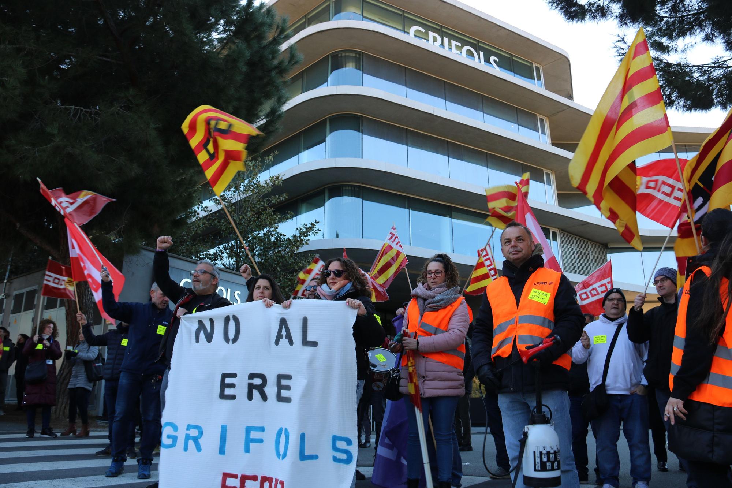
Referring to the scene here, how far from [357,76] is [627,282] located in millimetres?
16566

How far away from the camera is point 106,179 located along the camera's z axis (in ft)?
34.8

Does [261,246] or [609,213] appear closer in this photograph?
[609,213]

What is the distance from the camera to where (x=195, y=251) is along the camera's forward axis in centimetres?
1916

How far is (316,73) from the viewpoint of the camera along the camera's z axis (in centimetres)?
2372

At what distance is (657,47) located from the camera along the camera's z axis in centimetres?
835

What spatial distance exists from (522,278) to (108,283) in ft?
12.5

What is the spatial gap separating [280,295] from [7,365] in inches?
450

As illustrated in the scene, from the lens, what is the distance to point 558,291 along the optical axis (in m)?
3.69

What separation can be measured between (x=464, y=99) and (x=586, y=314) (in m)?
18.2

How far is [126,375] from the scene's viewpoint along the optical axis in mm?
5543

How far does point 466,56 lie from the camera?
87.2ft

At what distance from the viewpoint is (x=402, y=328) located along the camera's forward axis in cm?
493

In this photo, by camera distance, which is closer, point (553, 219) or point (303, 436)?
point (303, 436)

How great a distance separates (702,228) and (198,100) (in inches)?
425

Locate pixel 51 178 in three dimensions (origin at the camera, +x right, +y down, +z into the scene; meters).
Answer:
(-5.76, -1.19, 10.66)

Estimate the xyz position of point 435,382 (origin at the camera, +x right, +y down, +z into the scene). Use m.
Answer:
(0.52, 1.04, 4.38)

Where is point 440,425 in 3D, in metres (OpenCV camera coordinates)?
(0.56, 1.36, 4.36)

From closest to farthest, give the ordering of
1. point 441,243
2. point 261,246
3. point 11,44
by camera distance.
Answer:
point 11,44 → point 261,246 → point 441,243

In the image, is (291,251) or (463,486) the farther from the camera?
(291,251)

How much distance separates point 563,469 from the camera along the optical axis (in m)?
3.44

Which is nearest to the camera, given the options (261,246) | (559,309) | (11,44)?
(559,309)

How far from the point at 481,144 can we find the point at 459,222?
12.9 feet
